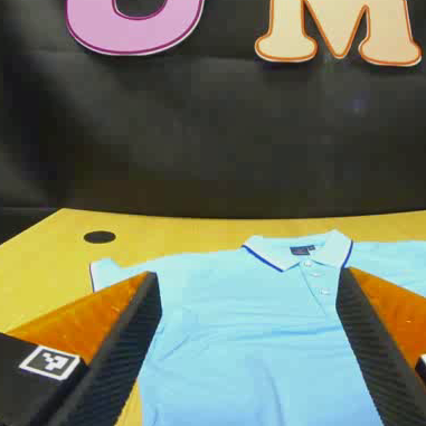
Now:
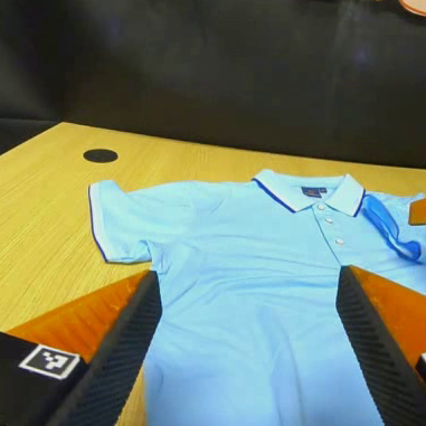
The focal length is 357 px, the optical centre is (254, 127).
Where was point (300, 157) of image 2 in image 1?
[289, 219]
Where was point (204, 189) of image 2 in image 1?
[197, 260]
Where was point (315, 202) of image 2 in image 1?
[302, 260]
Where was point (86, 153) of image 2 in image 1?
[86, 236]
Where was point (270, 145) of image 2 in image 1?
[259, 213]
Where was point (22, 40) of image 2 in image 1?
[15, 132]
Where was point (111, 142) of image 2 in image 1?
[108, 224]
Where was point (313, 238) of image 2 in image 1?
[300, 292]
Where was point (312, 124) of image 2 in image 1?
[297, 186]
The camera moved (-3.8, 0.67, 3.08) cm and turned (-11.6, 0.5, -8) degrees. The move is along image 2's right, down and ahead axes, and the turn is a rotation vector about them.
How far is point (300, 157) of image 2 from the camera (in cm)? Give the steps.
Match in image 1: (289, 219)
Lens distortion: too large to triangulate
Depth ~ 65.8 cm
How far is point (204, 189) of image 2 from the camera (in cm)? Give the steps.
Match in image 1: (197, 260)
Lens distortion: too large to triangulate
Depth ~ 45.1 cm
